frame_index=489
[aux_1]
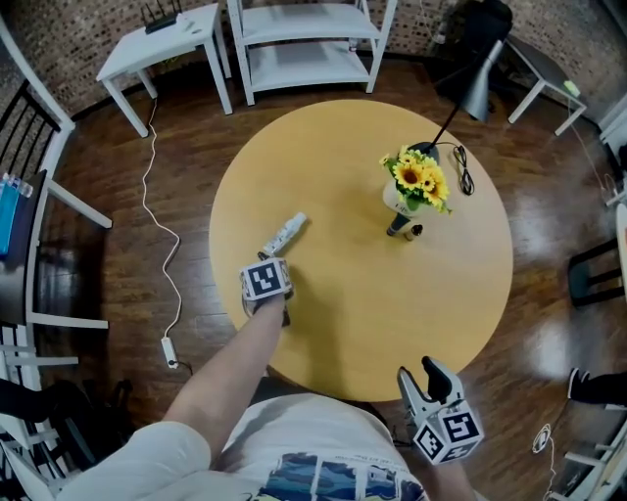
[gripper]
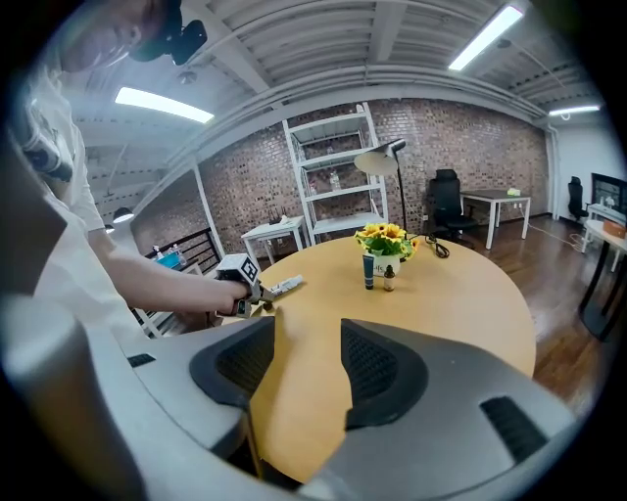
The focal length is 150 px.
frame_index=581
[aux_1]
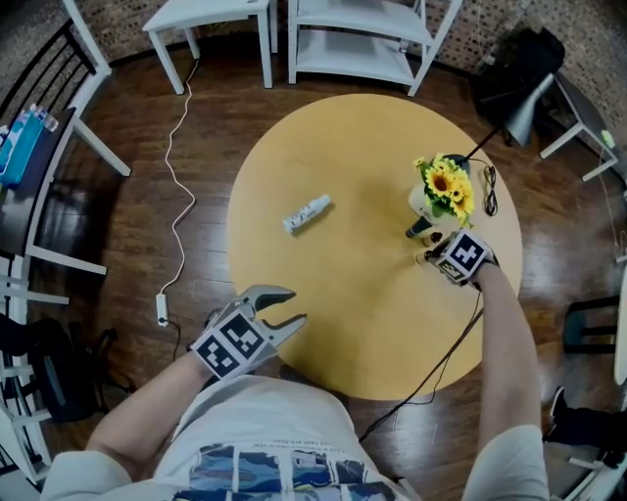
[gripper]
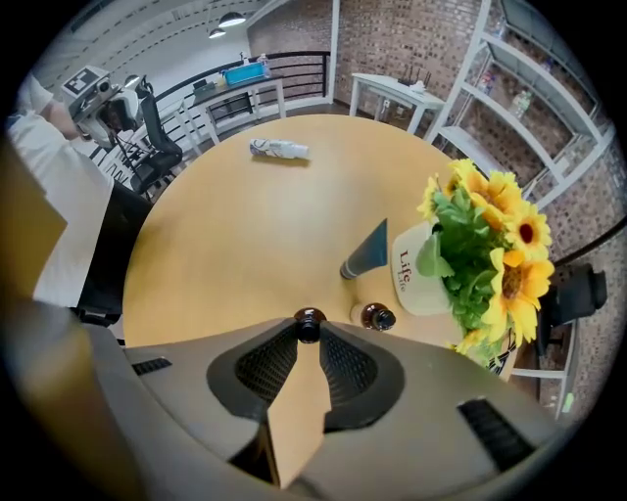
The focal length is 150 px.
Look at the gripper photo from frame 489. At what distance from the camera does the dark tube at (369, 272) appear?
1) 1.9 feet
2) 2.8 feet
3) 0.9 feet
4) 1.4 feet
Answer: 4)
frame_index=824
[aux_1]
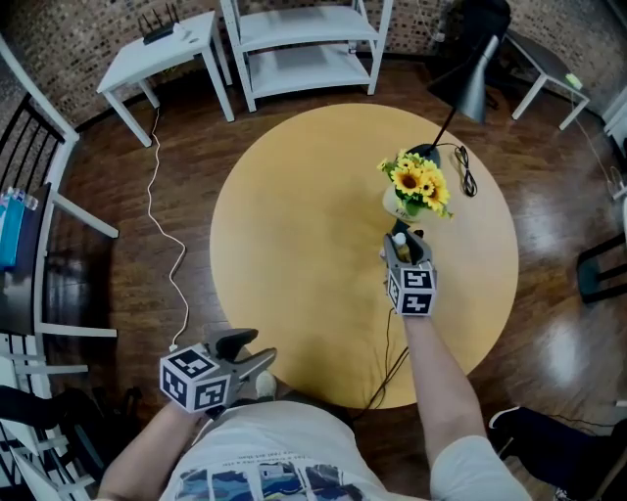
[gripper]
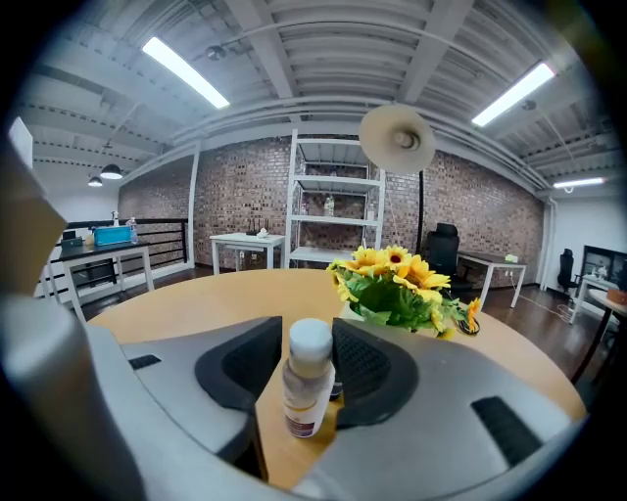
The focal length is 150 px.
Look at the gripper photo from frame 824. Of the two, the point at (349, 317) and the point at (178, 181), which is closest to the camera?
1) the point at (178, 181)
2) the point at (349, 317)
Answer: 2)
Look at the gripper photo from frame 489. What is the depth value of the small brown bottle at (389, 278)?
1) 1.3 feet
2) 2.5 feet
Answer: 1)
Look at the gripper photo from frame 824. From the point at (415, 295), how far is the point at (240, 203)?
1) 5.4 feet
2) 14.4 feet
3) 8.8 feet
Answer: 3)
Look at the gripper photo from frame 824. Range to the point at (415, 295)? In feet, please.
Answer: 0.5 feet
